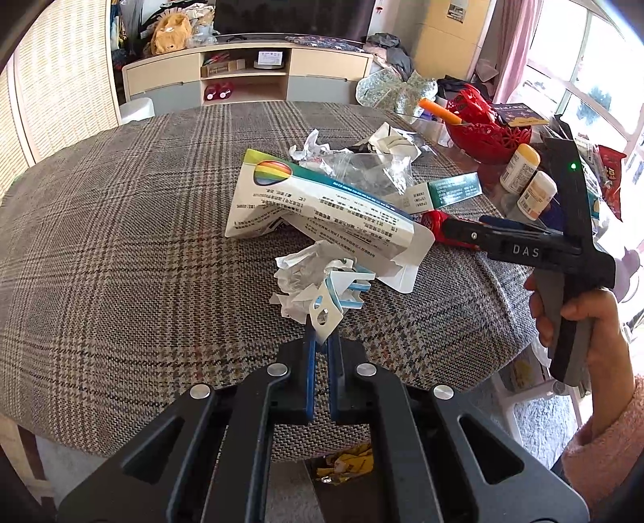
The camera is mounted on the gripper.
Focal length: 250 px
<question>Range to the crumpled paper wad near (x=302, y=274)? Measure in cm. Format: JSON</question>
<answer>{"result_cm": 14.4}</answer>
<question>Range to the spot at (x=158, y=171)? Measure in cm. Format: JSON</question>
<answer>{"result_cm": 23.6}</answer>
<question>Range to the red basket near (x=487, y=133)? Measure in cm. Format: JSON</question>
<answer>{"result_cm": 33.8}</answer>
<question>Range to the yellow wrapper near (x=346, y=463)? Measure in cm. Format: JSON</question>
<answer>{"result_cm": 32.8}</answer>
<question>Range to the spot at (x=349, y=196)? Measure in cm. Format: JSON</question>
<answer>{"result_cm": 15.7}</answer>
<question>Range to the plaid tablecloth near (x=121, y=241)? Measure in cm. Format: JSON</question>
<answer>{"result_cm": 17.1}</answer>
